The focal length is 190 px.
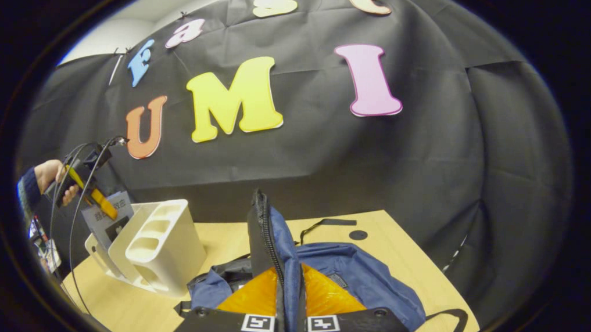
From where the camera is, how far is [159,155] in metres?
0.63

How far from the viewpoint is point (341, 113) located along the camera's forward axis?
54.2 cm

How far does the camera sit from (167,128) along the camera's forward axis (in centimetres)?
62.6

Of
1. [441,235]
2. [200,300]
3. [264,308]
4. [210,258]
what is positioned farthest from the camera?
[441,235]

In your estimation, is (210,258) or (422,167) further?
(422,167)

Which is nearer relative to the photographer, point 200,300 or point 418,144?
point 200,300

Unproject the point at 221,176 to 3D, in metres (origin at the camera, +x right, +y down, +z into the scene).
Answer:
(-0.261, 0.039, 0.615)

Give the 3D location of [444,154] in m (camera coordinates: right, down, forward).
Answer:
(0.510, -0.063, 0.482)

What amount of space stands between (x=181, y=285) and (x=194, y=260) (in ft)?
0.34

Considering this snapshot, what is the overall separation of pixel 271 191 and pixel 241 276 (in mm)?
342

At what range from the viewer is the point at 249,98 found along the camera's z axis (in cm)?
59.1

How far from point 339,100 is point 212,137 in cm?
45.3

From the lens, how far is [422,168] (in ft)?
1.73

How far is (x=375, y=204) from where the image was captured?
2.010 feet

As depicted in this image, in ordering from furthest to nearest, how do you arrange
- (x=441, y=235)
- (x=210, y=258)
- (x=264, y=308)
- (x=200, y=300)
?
(x=441, y=235), (x=210, y=258), (x=200, y=300), (x=264, y=308)

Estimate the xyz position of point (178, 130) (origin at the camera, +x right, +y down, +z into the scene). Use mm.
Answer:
(-465, -177, 623)

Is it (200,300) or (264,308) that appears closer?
(264,308)

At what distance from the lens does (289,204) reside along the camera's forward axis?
2.027 ft

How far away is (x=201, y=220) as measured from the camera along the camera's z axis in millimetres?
648

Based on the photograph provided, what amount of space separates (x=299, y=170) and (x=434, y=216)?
53.6 centimetres

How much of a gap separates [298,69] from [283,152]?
1.116ft

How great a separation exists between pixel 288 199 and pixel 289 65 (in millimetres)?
534

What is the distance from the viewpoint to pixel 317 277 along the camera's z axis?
0.340 ft
